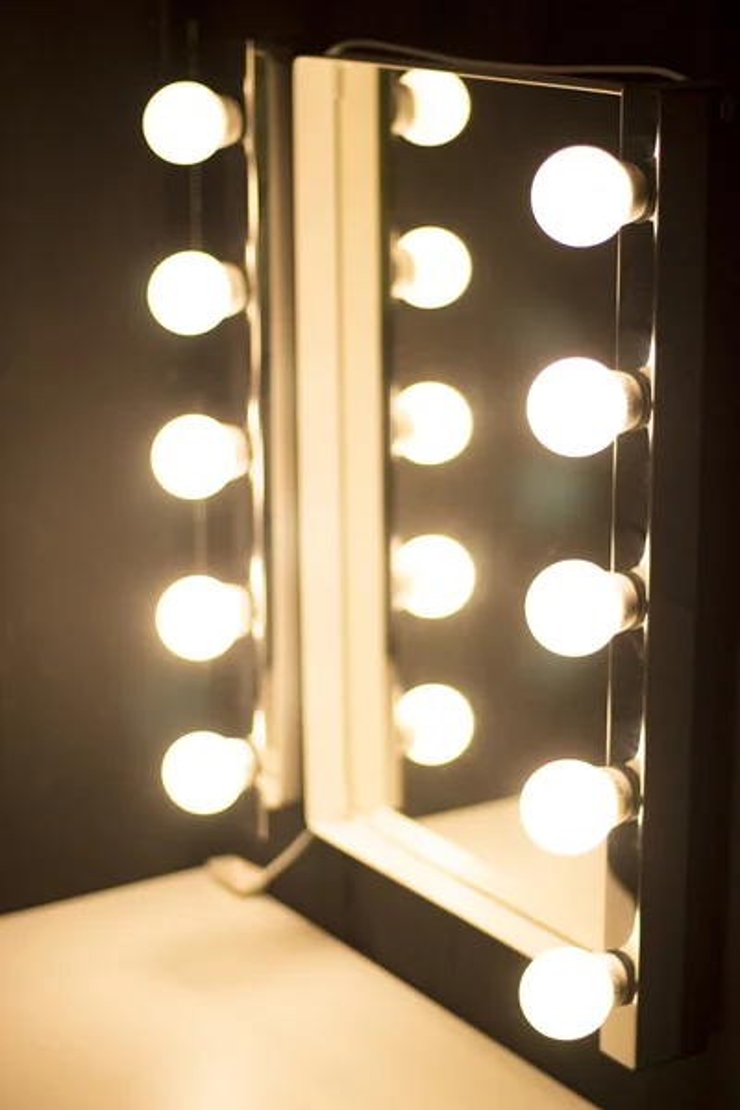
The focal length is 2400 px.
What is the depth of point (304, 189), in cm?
142.3
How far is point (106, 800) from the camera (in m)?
1.595
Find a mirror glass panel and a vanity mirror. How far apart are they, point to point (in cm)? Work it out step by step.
Mirror glass panel: pixel (491, 480), depth ≈ 133.3 cm
Vanity mirror: pixel (517, 518), depth ≈ 131.2 cm
Difference in the image plane ≈ 2.6 cm
Depth difference = 133.3 − 131.2 = 2.1 cm
Distance = √(difference in the image plane² + depth difference²) = √(2.6² + 2.1²) = 3.3 cm
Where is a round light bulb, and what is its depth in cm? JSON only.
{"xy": [587, 195], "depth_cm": 114.0}
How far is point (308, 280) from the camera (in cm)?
142.7
